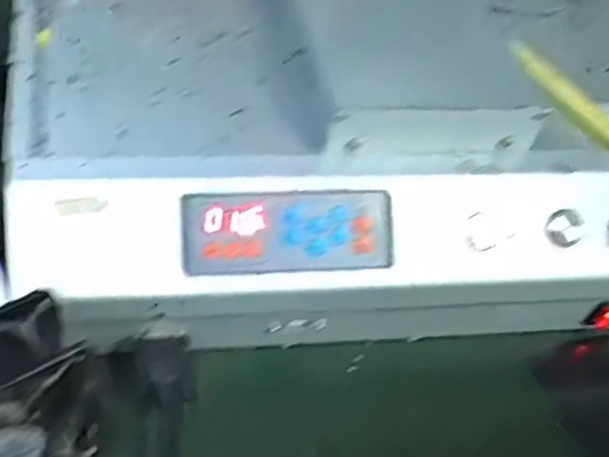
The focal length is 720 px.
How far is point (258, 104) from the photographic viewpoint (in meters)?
0.419

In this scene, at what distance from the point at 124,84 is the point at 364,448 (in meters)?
0.258

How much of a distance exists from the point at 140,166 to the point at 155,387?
0.403ft

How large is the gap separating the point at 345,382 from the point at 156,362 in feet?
0.398

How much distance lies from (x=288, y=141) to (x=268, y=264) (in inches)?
2.67

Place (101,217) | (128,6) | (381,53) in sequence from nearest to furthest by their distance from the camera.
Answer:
(101,217) → (128,6) → (381,53)

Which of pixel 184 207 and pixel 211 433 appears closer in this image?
pixel 184 207

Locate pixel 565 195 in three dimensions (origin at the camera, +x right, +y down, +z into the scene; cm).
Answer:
(13.7, -1.6, 42.1)

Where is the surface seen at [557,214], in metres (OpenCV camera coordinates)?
(0.135, -0.006, 0.425)

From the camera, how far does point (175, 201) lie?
37.0 centimetres

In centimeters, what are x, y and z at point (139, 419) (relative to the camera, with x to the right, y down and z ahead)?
(-9.2, 10.6, 38.7)

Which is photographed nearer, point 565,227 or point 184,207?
point 184,207

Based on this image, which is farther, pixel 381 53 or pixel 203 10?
pixel 381 53

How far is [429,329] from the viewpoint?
47.9 centimetres

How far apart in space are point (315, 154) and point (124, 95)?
0.373ft

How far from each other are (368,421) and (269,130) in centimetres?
18.6

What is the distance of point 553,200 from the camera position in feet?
1.391

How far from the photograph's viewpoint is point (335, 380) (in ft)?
1.473

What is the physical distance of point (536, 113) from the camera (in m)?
0.417

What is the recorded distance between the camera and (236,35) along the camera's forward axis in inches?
18.44

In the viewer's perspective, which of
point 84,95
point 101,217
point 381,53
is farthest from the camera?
point 381,53

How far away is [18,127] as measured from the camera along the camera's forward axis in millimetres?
376

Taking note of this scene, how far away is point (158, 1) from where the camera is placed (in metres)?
0.472
